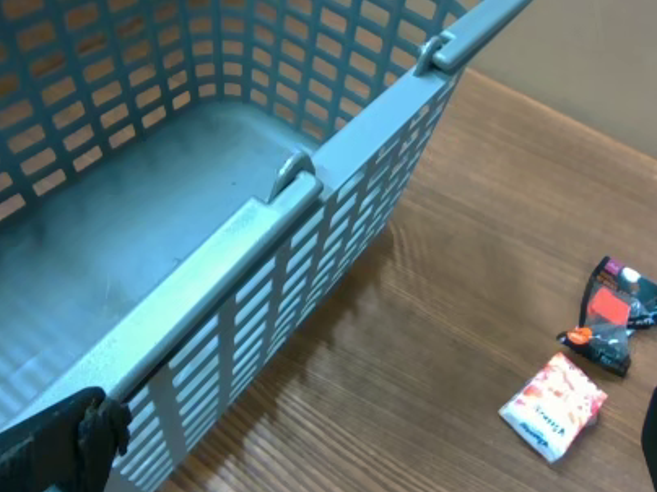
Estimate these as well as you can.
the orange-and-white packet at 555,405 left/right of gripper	right
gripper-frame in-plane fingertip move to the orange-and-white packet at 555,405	right: 5.3 in and down: 9.1 in
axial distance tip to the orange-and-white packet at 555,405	9.3 in
